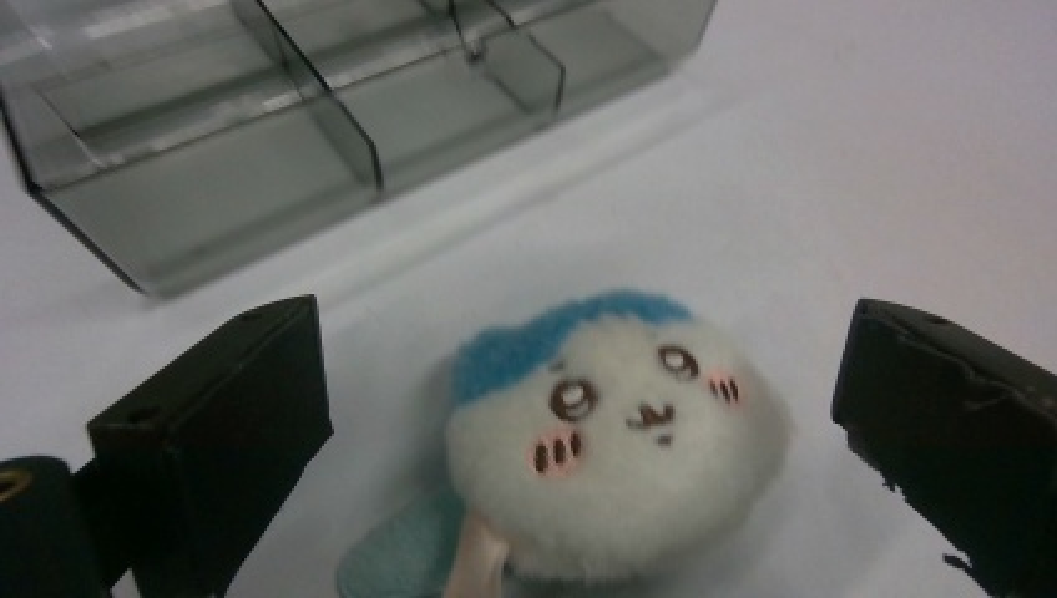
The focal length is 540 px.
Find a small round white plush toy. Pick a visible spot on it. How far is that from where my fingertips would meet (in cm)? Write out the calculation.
Where the fingertips would meet: pixel (574, 335), depth ≈ 11.4 cm
Small round white plush toy: pixel (619, 434), depth ≈ 9.0 cm
Forward = object depth - fingertip depth = 9.0 - 11.4 = -2.4 cm
Right of the fingertips ≈ 0.6 cm
Down from the fingertips ≈ 1.5 cm
Distance = sqrt(forward^2 + right^2 + down^2) = sqrt((-2.4)^2 + 0.6^2 + 1.5^2) = 2.9 cm
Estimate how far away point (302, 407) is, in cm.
8.0
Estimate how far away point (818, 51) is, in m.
0.21
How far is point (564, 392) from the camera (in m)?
0.10
